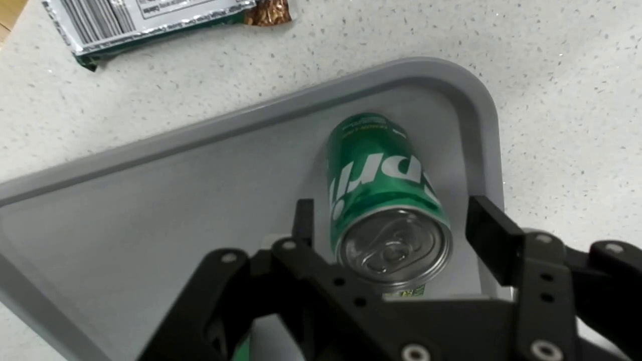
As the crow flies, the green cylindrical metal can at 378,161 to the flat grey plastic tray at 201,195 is 154 mm.
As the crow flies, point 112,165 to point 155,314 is 169 mm.
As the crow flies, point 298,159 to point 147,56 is 115 mm.
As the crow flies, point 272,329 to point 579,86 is 323 mm.
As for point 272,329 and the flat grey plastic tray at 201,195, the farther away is point 272,329.
